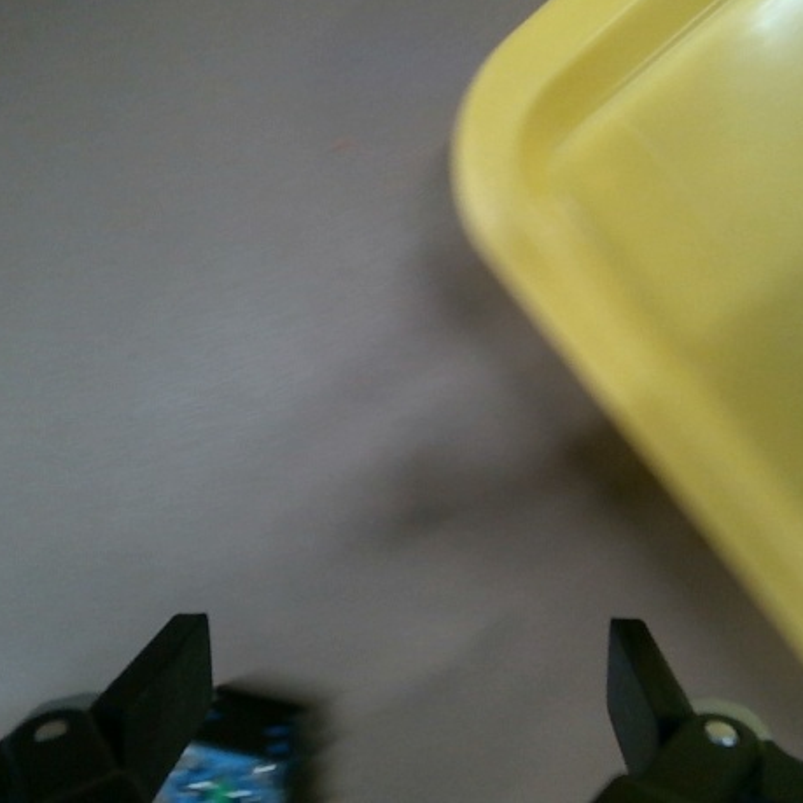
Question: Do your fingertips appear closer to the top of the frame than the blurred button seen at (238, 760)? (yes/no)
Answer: yes

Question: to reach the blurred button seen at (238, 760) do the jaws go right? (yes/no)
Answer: no

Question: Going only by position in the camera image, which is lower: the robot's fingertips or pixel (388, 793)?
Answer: pixel (388, 793)

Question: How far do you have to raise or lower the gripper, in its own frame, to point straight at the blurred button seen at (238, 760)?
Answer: down 2.1 in

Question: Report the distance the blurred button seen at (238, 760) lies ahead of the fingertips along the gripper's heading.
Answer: around 1.1 in

